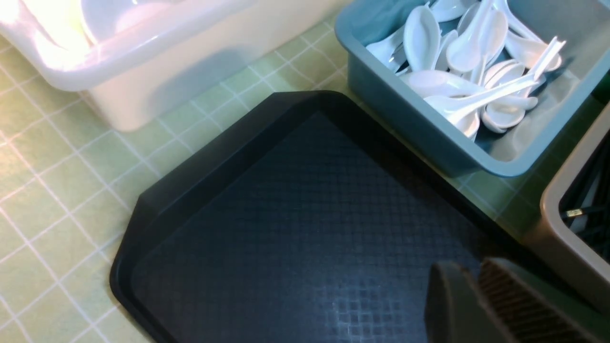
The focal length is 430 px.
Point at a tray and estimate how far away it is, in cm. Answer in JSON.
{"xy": [289, 235], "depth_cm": 41.5}
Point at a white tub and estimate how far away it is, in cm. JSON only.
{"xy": [217, 43], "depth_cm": 41.4}
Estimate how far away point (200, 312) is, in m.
0.373
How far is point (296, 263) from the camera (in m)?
0.404
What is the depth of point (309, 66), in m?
0.503
